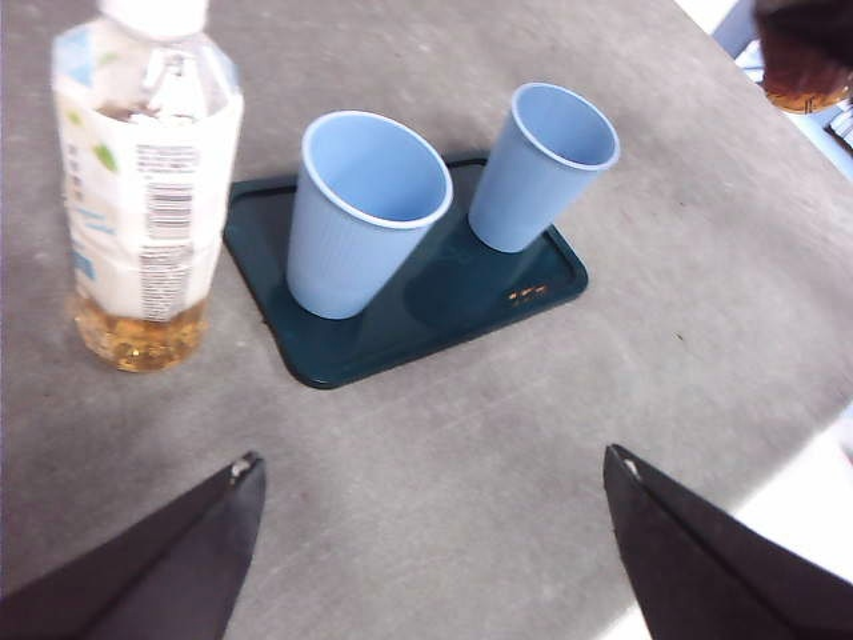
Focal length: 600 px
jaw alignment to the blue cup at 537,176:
Right: 7 cm, then up: 2 cm
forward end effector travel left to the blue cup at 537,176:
32 cm
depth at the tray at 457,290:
45 cm
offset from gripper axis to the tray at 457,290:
Right: 1 cm, then down: 6 cm
